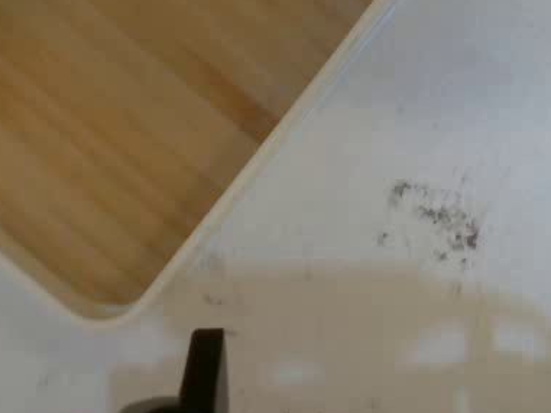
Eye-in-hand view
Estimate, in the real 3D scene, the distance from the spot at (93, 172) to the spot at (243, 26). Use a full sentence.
The actual distance between the spot at (93, 172) and the spot at (243, 26) is close to 78 millimeters.
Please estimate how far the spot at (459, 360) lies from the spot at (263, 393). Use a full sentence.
The real-world distance between the spot at (459, 360) and the spot at (263, 393) is approximately 70 millimeters.
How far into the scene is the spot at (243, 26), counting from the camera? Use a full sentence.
The spot at (243, 26) appears at a camera distance of 317 millimeters.
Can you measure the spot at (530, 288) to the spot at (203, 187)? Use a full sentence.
From the spot at (530, 288) to the spot at (203, 187) it is 120 millimeters.
